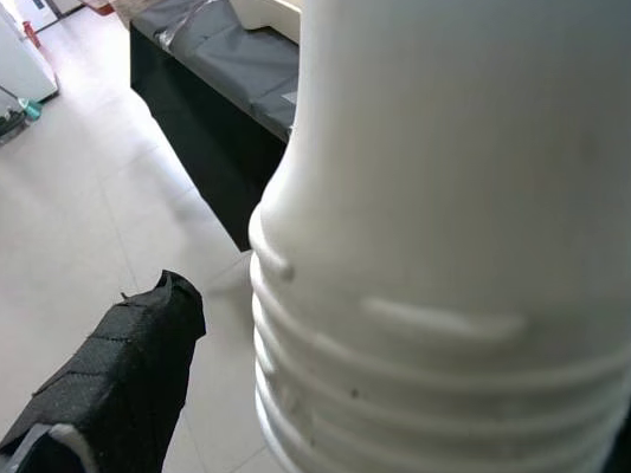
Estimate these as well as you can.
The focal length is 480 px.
Q: Can you tell if pixel (270, 427) is closer to the camera than pixel (179, 23)? Answer yes or no.
A: yes
Q: For this image, determine the depth of pixel (606, 461). (Unit: millimetres) Digits only.
A: 66
Q: How far off is pixel (400, 187) from whoever took this picture? (Unit: millimetres) Digits only.
A: 60
Q: Between pixel (455, 225) and pixel (179, 23), how far is it? (Unit: millimetres) Digits only.
A: 699
Q: Any idea how far pixel (361, 72) is from pixel (400, 187)? (Unit: millimetres) Digits only.
A: 15
Q: Looking at this photo, what's the depth of pixel (361, 72)? (Unit: millimetres) Digits only.
A: 61
